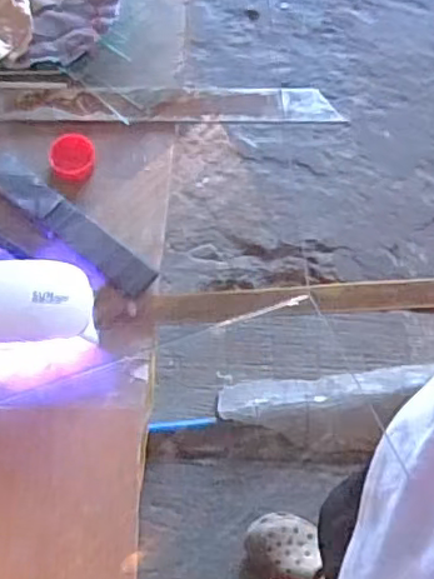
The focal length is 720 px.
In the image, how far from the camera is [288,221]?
152.8 centimetres

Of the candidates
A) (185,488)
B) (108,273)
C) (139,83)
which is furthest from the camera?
(185,488)

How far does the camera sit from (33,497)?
0.529 metres

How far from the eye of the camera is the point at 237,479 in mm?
1297

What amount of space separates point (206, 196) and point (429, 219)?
1.536ft

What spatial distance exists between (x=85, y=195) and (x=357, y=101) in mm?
1149

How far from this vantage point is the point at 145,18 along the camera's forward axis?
2.338 feet

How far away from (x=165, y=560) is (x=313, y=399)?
376 mm

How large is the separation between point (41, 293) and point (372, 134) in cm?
122.3

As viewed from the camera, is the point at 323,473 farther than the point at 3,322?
Yes

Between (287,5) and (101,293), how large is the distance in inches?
53.98

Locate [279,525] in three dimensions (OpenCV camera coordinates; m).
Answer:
(0.103, 0.392, 1.242)

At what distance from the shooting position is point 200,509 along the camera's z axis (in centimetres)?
128.2

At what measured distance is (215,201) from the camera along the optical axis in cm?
153.8

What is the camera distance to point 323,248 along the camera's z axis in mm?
1507

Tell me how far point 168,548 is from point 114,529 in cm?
77.9

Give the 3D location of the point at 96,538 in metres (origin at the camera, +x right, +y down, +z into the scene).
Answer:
(-0.086, 0.176, 0.523)

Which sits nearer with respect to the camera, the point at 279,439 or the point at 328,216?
the point at 279,439

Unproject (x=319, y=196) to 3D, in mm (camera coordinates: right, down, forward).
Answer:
(219, -199, 1553)

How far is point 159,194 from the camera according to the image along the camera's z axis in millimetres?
643

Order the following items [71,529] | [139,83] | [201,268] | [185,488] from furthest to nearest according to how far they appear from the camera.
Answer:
1. [201,268]
2. [185,488]
3. [139,83]
4. [71,529]

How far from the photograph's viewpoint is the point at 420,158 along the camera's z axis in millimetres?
1591

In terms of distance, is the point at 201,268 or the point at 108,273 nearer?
the point at 108,273
